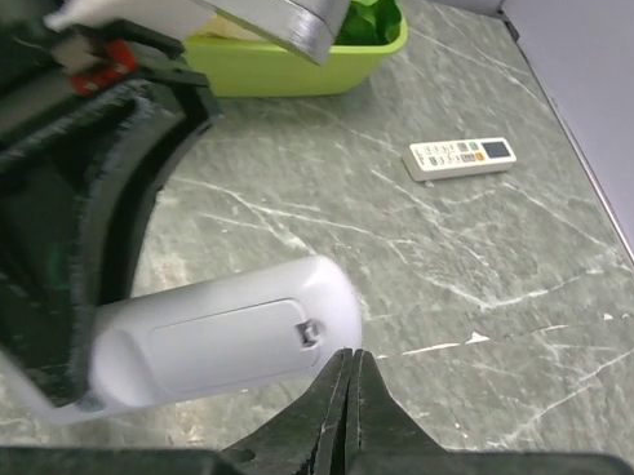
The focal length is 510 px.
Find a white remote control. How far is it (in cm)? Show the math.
Pixel: (466, 156)
Opposite edges: (458, 141), (461, 176)
Apparent size = √((461 - 458)² + (176 - 141)²) = 35 px
Actual size ≈ 4.0 cm
Distance = focal length × actual size / apparent size = 510 × 4.0 / 35 = 58.3 cm
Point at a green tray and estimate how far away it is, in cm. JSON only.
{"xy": [239, 66], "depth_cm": 42.1}
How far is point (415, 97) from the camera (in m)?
0.60
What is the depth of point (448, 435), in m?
0.41
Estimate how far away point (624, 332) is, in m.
0.57
